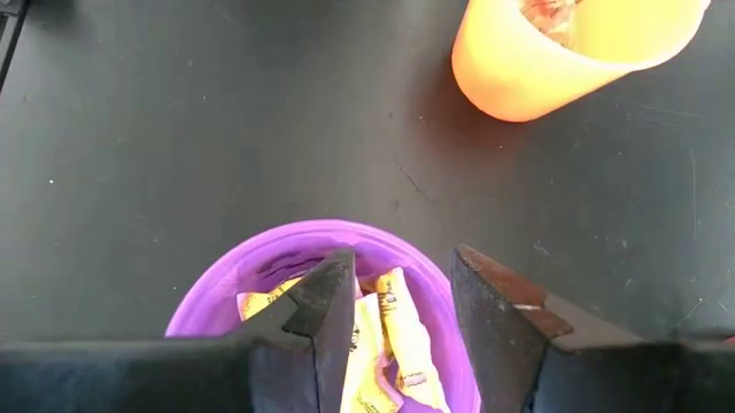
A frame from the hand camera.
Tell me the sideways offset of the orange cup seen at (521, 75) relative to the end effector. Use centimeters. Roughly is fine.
Right 10 cm
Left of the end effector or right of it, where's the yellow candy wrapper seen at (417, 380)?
Right
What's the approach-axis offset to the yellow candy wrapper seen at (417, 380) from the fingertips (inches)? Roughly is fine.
2 in
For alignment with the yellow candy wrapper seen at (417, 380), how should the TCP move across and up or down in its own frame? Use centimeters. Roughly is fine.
Right 2 cm, down 10 cm
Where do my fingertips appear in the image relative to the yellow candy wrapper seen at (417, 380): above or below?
Above
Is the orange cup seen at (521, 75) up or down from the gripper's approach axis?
Up
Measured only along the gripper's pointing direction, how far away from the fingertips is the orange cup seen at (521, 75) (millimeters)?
178 mm
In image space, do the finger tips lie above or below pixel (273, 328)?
Above
